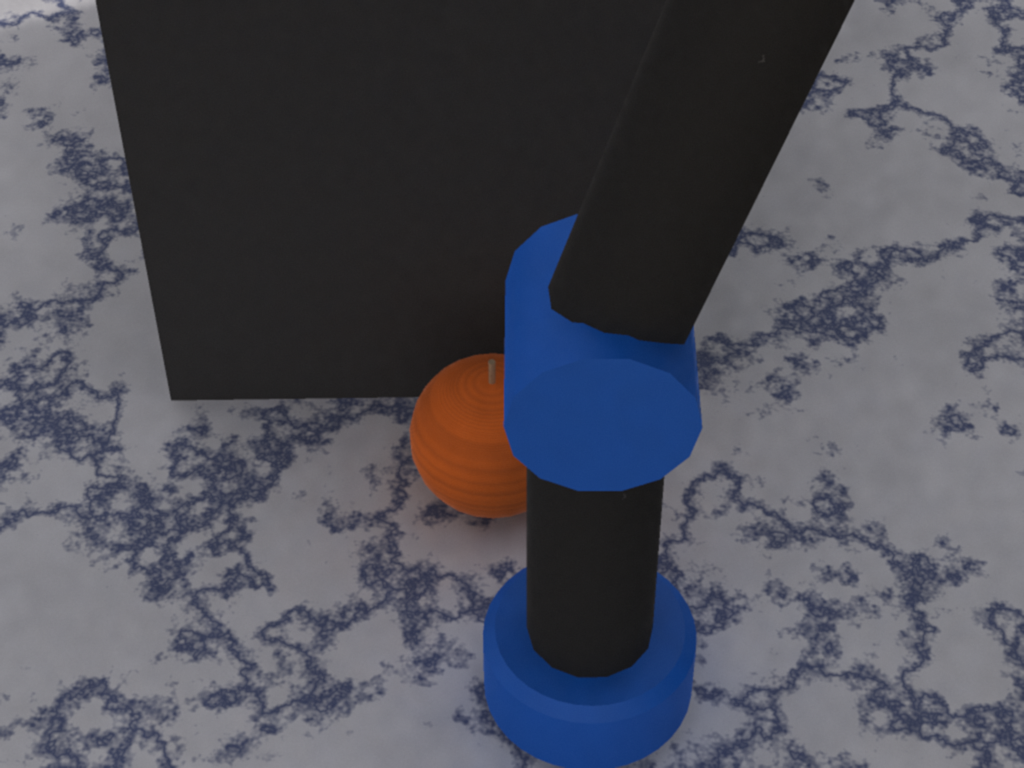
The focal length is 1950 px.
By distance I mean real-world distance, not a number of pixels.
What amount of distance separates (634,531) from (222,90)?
21.1 centimetres

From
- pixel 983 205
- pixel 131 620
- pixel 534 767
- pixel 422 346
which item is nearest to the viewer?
pixel 534 767

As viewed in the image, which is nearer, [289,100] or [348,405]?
[289,100]

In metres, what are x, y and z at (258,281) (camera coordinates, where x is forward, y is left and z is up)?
(0.723, 0.094, 0.038)

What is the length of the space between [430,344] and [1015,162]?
293 mm

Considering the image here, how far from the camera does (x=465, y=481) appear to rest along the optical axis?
69.2cm

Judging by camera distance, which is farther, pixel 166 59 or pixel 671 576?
pixel 671 576

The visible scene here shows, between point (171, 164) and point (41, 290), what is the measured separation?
0.156 metres

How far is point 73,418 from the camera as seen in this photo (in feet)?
2.500

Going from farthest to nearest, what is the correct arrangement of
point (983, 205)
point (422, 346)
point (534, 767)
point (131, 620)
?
point (983, 205)
point (422, 346)
point (131, 620)
point (534, 767)

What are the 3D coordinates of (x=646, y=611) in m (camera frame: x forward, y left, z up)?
(0.623, -0.043, -0.073)

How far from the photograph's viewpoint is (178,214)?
0.700 metres

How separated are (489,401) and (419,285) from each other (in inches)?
2.42

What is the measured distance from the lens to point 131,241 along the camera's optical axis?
2.737 feet

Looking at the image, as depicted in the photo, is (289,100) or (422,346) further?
(422,346)

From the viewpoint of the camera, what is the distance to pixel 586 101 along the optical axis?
66.6 cm

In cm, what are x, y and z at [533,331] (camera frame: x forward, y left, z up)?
(53.4, -0.6, 1.4)

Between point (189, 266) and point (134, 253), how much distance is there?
0.119 meters

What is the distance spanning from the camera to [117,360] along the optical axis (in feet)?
2.572

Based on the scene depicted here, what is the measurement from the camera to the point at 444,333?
2.441 ft

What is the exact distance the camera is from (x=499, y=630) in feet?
2.118

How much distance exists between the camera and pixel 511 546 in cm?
71.6

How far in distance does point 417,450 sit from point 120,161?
251 millimetres
